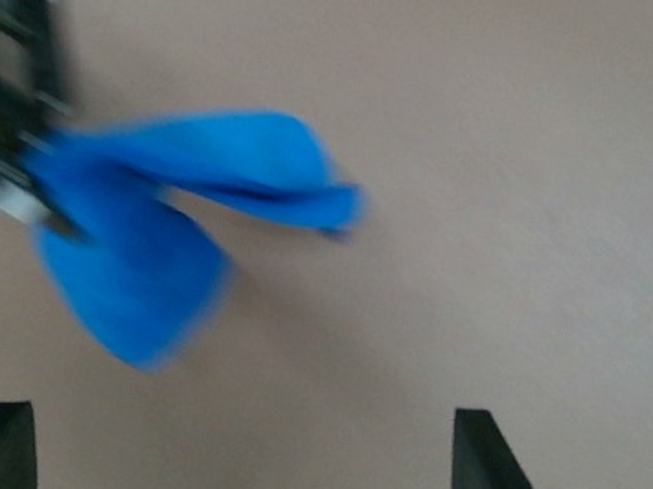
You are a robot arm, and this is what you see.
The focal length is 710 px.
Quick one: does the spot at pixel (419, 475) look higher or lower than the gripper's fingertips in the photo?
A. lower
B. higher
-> A. lower
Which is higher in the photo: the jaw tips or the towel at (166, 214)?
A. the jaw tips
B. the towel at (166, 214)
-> B. the towel at (166, 214)
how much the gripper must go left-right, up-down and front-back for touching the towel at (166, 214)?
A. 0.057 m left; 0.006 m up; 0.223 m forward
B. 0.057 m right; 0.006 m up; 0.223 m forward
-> A. 0.057 m left; 0.006 m up; 0.223 m forward
